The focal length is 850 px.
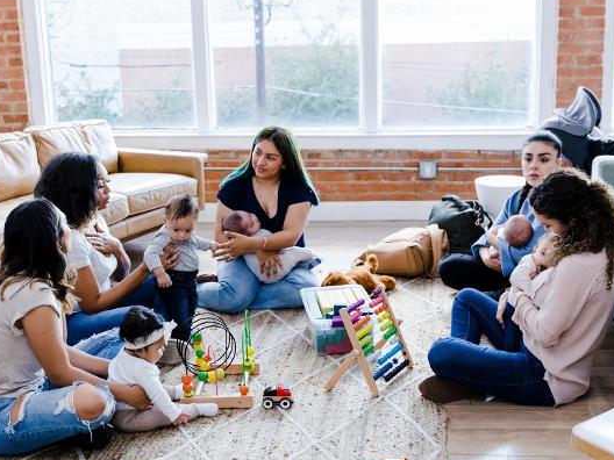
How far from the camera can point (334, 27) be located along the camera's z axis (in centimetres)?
617

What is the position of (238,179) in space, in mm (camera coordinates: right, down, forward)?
(-342, -254, 4292)

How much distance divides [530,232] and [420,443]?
3.88 feet

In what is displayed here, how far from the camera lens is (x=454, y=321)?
3.44 metres

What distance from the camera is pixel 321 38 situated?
6.20m

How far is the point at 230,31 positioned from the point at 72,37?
1.20 metres

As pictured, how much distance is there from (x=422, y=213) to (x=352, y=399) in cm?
312

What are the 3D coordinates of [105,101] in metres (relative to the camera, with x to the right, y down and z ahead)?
(-1.52, -0.97, 6.48)

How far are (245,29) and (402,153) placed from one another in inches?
57.7

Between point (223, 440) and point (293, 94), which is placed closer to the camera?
point (223, 440)

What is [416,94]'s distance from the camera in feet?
20.4

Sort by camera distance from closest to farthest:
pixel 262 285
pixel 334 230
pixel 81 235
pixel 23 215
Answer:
pixel 23 215 → pixel 81 235 → pixel 262 285 → pixel 334 230

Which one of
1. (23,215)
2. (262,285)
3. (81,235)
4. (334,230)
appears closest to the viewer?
(23,215)

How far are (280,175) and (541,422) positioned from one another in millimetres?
1856

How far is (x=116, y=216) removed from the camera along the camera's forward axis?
5.03 metres

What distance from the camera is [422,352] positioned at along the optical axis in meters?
3.69

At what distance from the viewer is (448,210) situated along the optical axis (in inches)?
197

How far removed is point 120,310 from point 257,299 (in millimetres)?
944

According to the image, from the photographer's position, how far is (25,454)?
9.55ft

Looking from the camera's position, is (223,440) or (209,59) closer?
(223,440)

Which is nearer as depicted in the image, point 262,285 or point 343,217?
point 262,285

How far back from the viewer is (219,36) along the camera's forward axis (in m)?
6.29

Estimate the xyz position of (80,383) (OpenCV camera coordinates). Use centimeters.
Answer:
(-74, 51, 281)
